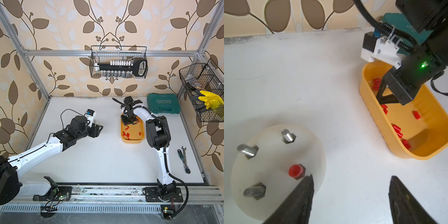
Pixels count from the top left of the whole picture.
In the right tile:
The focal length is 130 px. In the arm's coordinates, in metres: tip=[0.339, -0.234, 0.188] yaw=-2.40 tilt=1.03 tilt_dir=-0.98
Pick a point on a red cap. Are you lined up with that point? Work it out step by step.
Red cap: pixel (295, 170)
Where the gripper would land if it went straight down: (329, 188)
Gap right in the image ≈ -0.047 m
Gap up in the image ≈ 0.011 m
Image right, in the arm's axes = (cos(yaw), sin(yaw)) = (cos(-2.40), sin(-2.40)) = (-0.737, -0.675)
Image up, in the arm's axes = (-sin(yaw), cos(yaw)) = (0.675, -0.737)
Move = gap right × image right + gap up × image up = -0.047 × (-0.737, -0.675) + 0.011 × (0.675, -0.737) = (0.042, 0.024) m
Goal = tip + move = (0.339, -0.234) + (0.042, 0.024) = (0.381, -0.210) m
Length of the move = √(0.042² + 0.024²) = 0.048 m
Lined up (within 0.02 m)? 0.048 ≥ 0.02, so no
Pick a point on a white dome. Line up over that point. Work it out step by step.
White dome: pixel (273, 154)
Where the gripper would land if it went straight down: (329, 188)
Gap right in the image ≈ -0.075 m
Gap up in the image ≈ 0.028 m
Image right, in the arm's axes = (cos(yaw), sin(yaw)) = (cos(-2.40), sin(-2.40)) = (-0.737, -0.675)
Image up, in the arm's axes = (-sin(yaw), cos(yaw)) = (0.675, -0.737)
Move = gap right × image right + gap up × image up = -0.075 × (-0.737, -0.675) + 0.028 × (0.675, -0.737) = (0.074, 0.030) m
Goal = tip + move = (0.339, -0.234) + (0.074, 0.030) = (0.413, -0.204) m
Length of the move = √(0.074² + 0.030²) = 0.080 m
Lined up already (within 0.02 m)? 0.080 ≥ 0.02, so no
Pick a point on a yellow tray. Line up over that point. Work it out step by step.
Yellow tray: pixel (430, 135)
Where the gripper would land if it went straight down: (329, 188)
Gap right in the image ≈ 0.253 m
Gap up in the image ≈ 0.114 m
Image right, in the arm's axes = (cos(yaw), sin(yaw)) = (cos(-2.40), sin(-2.40)) = (-0.737, -0.675)
Image up, in the arm's axes = (-sin(yaw), cos(yaw)) = (0.675, -0.737)
Move = gap right × image right + gap up × image up = 0.253 × (-0.737, -0.675) + 0.114 × (0.675, -0.737) = (-0.110, -0.255) m
Goal = tip + move = (0.339, -0.234) + (-0.110, -0.255) = (0.229, -0.489) m
Length of the move = √((-0.110)² + (-0.255)²) = 0.278 m
Lined up already (within 0.02 m)? 0.278 ≥ 0.02, so no
